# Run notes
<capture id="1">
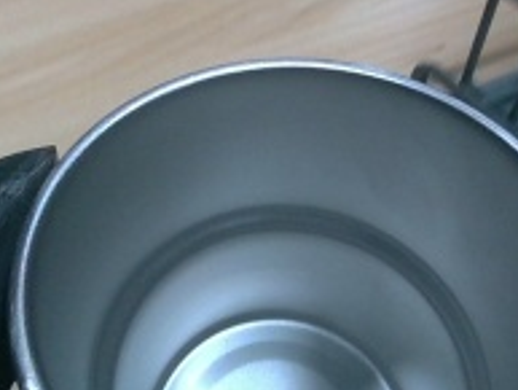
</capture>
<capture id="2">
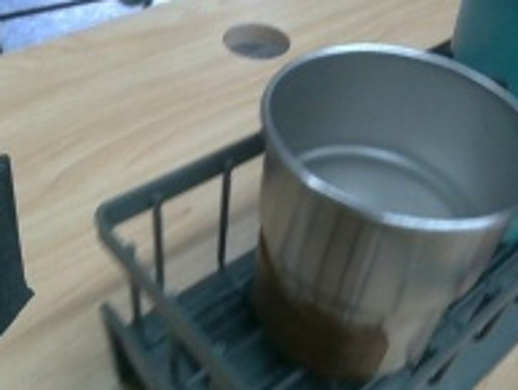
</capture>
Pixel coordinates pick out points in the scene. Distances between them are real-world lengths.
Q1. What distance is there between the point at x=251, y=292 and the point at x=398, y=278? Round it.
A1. 3 in

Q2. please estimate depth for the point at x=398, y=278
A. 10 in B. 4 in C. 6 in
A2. C

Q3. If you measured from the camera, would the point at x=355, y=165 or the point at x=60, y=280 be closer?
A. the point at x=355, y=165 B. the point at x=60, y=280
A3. A

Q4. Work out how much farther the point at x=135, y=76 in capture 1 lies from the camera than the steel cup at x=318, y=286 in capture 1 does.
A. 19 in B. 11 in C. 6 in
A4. C

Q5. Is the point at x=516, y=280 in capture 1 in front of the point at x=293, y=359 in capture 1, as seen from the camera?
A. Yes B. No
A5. A

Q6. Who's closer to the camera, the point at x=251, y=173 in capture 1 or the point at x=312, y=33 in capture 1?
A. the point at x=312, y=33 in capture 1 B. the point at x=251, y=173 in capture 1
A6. B

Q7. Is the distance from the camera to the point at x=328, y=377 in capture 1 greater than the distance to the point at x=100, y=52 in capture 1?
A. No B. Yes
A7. A

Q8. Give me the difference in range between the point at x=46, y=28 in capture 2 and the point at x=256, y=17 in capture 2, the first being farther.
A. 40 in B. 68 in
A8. A

